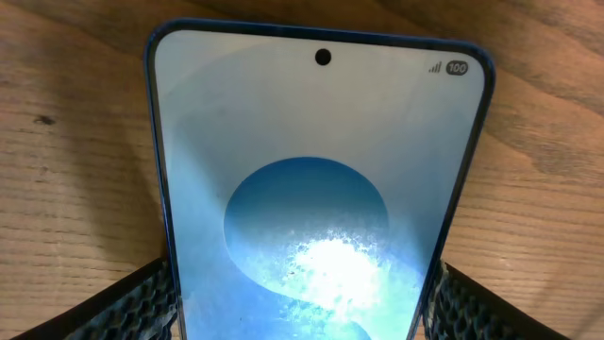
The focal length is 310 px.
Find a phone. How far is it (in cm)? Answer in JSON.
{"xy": [317, 122], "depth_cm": 6.5}
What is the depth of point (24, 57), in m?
0.07
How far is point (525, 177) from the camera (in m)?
0.10
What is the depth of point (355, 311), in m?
0.09
